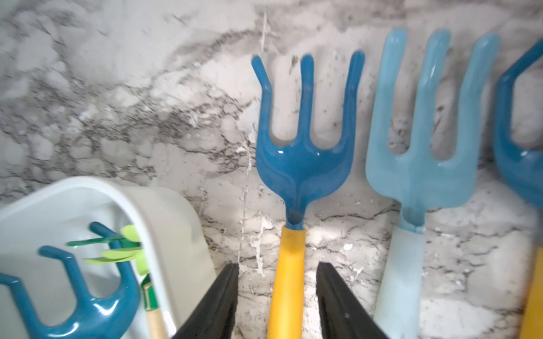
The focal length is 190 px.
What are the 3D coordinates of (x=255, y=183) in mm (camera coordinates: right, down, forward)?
(-13, 11, 153)

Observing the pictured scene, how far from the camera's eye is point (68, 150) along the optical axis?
0.183 m

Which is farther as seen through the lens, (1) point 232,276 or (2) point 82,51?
(2) point 82,51

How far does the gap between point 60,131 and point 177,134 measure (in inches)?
4.98

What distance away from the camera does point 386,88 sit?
5.21 inches

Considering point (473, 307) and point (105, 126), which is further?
point (105, 126)

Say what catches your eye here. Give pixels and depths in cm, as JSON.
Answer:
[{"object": "light-blue rake", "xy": [420, 164], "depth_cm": 12.4}]

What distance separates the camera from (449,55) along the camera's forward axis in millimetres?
129

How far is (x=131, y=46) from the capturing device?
0.172 metres

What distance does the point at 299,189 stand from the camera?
13.9 cm

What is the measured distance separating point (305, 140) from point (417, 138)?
0.073 metres

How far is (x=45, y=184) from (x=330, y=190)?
271mm

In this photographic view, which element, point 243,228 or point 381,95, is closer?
point 381,95

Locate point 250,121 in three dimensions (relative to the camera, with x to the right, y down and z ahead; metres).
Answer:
(-0.017, -0.035, 0.153)

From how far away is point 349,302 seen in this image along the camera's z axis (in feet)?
0.226

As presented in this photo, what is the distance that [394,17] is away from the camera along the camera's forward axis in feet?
0.443

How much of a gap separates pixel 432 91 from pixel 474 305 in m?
0.135

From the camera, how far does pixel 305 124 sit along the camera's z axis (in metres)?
0.143
